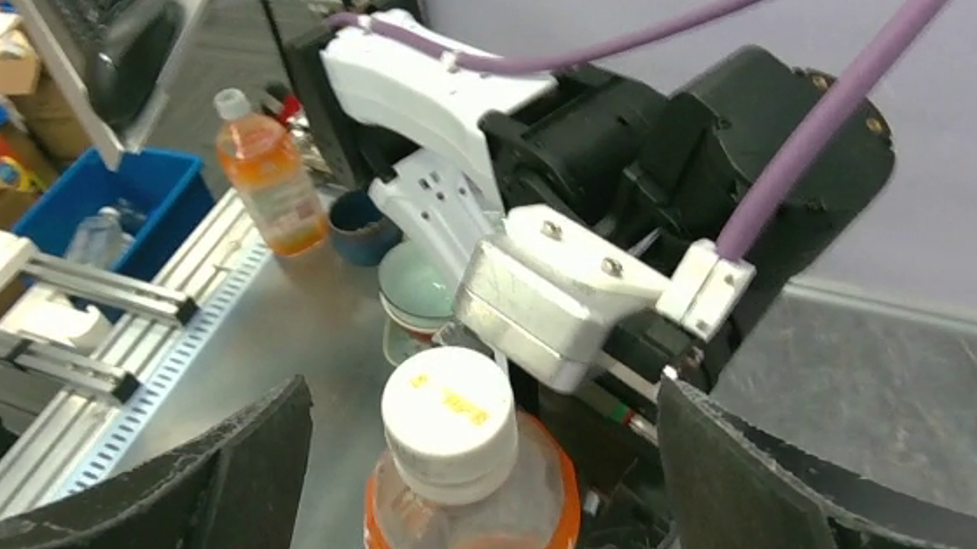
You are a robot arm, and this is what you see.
In actual dimensions, is the white cap at (448, 404) or the orange bottle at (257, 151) shorter in length?
=> the white cap
Okay, so there's the orange bottle. Is the white cap at (448, 404) farther from the camera than that, or closer?
=> closer
Answer up or down. In the frame, which way is the orange bottle from the white cap at (448, 404)?
=> up
To put the white cap at (448, 404) where the orange bottle is, should it go right or left in the photo?
=> left
